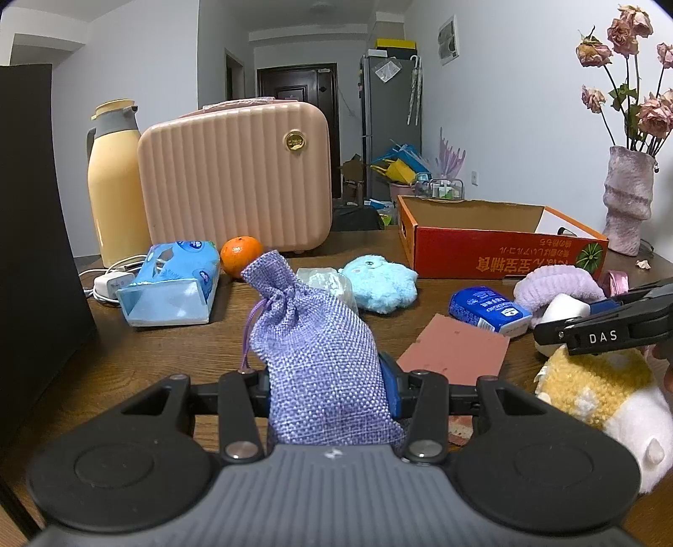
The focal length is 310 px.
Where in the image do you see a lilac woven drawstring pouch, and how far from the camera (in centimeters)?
(311, 349), 11.8 centimeters

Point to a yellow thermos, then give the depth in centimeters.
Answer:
(114, 185), 42.1 centimeters

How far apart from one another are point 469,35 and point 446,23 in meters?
0.427

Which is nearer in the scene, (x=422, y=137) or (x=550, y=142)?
(x=550, y=142)

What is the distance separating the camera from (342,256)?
48.6 cm

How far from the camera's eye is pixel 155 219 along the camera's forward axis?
0.438 meters

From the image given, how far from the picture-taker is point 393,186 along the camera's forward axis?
105.10 inches

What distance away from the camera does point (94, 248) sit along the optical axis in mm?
2636

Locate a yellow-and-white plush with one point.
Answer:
(597, 391)

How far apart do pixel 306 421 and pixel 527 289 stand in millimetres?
285

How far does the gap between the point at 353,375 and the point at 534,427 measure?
6.6cm

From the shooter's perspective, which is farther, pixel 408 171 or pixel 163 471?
pixel 408 171

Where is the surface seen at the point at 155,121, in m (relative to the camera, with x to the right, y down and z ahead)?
(-1.560, -1.385, 2.154)

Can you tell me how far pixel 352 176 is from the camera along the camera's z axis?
418.6cm

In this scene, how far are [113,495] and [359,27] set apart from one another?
4.937 meters

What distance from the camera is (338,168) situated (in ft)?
14.910

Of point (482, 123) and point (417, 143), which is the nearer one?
point (482, 123)

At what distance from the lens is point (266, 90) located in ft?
13.149

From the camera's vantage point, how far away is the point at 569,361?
0.541 ft

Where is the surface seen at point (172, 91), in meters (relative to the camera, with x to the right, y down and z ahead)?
(-1.387, -1.620, 2.060)

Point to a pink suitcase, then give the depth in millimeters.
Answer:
(236, 176), 424 millimeters

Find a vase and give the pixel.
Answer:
(627, 197)
